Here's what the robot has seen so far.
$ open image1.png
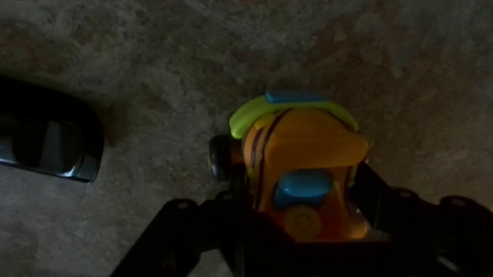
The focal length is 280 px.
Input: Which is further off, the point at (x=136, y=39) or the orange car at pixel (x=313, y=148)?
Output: The point at (x=136, y=39)
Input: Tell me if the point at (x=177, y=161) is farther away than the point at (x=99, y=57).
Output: Yep
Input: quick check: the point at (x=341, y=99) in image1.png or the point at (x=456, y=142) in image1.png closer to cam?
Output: The point at (x=341, y=99) in image1.png
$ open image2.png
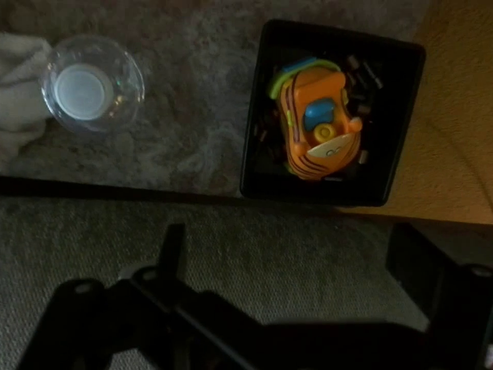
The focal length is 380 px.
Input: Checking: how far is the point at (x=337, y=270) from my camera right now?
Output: About 354 mm
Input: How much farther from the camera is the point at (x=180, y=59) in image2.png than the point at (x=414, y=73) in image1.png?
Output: 188 mm
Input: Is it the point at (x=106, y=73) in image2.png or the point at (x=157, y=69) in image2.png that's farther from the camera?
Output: The point at (x=157, y=69) in image2.png
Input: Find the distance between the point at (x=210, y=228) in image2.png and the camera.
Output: About 357 mm
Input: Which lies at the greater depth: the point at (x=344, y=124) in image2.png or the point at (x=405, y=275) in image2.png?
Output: The point at (x=344, y=124) in image2.png
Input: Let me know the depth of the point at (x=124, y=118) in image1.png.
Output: About 168 mm
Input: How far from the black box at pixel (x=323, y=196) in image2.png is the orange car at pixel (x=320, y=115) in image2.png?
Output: About 98 mm
